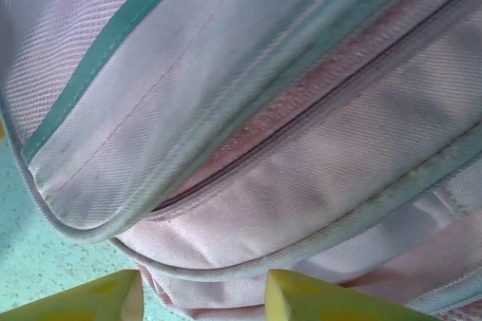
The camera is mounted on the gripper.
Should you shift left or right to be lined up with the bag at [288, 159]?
right
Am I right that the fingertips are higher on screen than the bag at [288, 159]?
no
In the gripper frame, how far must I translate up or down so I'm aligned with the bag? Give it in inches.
0.7 in up
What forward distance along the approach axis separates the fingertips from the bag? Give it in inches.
1.5 in
